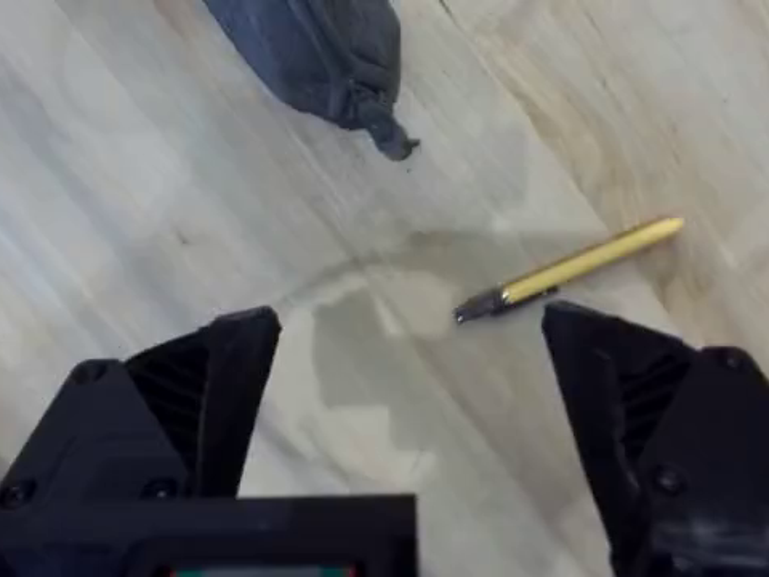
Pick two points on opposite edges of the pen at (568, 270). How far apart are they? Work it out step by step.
Real span ≈ 14.6 cm
Edge pixels: (454, 318), (683, 222)
Span in pixels = √((683 − 454)² + (318 − 222)²) = 248 px
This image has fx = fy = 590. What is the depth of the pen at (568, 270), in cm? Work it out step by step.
Distance from the camera = focal length × real span / span in pixels = 590 × 14.6 / 248 = 34.7 cm
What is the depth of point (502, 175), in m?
0.35
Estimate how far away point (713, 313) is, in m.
0.36
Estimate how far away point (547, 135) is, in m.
0.35
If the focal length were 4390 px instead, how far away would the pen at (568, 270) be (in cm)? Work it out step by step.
Distance from the camera = focal length × real span / span in pixels = 4390 × 14.6 / 248 = 258.4 cm
